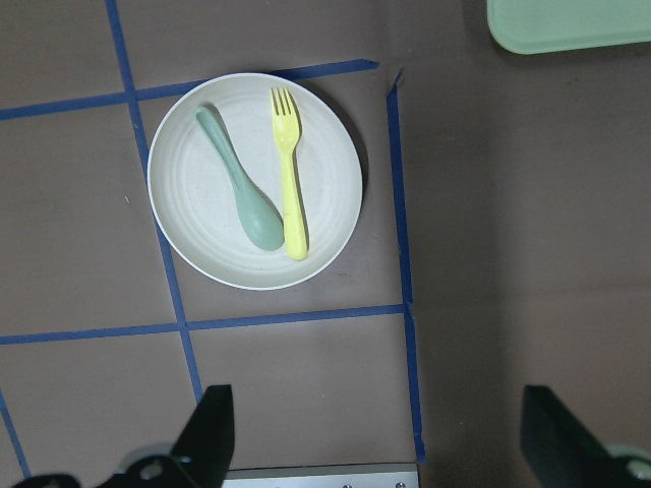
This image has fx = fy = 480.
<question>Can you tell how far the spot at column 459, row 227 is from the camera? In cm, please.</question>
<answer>46.4</answer>
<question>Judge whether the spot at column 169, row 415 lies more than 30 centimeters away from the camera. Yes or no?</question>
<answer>Yes.</answer>
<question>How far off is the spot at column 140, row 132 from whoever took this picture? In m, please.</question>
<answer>0.458</answer>
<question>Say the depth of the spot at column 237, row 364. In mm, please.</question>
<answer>523</answer>
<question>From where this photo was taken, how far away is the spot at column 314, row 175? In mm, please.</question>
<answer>456</answer>
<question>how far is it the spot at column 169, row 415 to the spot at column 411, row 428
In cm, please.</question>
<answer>27.7</answer>
